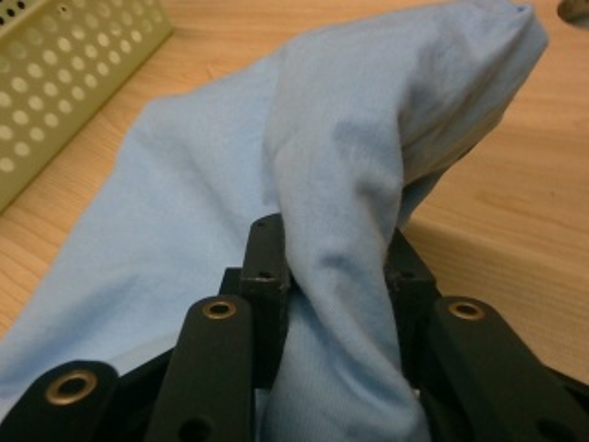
Input: I want to know how far the surface at (188, 424) is from the surface at (190, 395). No need to be exact.
Output: around 4mm
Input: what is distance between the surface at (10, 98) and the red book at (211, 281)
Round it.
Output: I can't spot any red book.
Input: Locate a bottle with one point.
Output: I can't spot any bottle.
Input: Depth of the surface at (503, 52) from the viewer? No need to be exact.
Output: around 87mm
Input: Do you have the fabric in sight? Return a boolean.
Output: true
